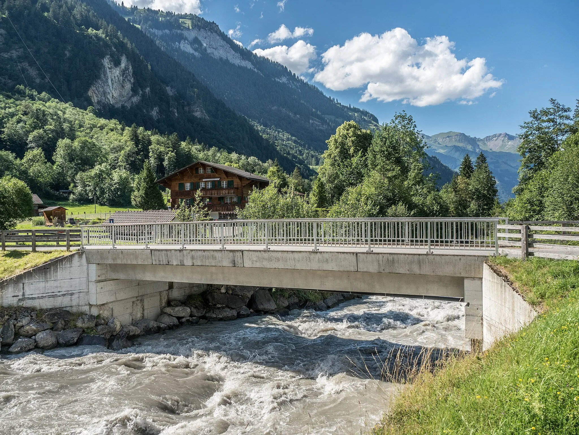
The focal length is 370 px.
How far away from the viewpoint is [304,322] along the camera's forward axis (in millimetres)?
20953

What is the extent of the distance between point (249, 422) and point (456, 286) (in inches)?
294

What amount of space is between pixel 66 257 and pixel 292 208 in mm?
17449

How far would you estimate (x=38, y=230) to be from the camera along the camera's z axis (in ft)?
65.0

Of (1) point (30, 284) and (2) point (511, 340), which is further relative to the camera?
(1) point (30, 284)

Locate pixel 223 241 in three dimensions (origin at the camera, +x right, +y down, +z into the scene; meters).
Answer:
(-2.72, 0.99, 15.38)

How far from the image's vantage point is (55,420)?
10.4 meters

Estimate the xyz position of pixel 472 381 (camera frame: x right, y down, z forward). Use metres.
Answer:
(3.07, 2.74, 6.27)

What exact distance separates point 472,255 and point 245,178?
46.8m

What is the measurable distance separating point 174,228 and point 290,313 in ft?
32.2

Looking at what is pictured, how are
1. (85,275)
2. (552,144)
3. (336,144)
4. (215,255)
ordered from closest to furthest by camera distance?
(215,255) < (85,275) < (552,144) < (336,144)

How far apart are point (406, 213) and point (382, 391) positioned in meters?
19.7

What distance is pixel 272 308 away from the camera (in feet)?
75.8

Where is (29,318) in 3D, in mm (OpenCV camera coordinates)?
(-11406, 4405, 16406)

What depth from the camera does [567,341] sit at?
556 centimetres

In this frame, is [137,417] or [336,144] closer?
[137,417]

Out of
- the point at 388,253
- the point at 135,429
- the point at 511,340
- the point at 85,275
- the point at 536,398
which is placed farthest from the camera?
the point at 85,275

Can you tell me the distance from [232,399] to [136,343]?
7.53 metres

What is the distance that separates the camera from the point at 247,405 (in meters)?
11.2

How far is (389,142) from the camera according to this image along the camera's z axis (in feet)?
128

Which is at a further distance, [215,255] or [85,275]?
[85,275]

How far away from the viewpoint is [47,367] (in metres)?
14.1

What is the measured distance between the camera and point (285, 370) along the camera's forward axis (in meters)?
13.8
